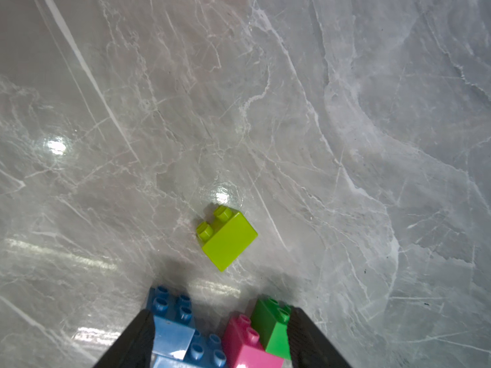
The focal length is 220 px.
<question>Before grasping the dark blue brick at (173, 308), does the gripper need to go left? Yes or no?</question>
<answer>yes</answer>
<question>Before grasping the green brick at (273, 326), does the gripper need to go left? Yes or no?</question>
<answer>no</answer>
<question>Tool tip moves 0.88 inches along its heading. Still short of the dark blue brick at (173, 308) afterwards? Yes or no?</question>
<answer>yes</answer>
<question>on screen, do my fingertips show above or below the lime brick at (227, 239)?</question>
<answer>below</answer>
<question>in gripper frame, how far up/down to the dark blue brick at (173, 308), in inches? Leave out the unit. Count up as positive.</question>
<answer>-1.5</answer>
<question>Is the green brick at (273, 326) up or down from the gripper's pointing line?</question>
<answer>down</answer>
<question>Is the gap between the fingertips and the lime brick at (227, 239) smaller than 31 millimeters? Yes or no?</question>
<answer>no</answer>
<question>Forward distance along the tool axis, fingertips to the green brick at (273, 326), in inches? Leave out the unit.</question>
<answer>1.3</answer>
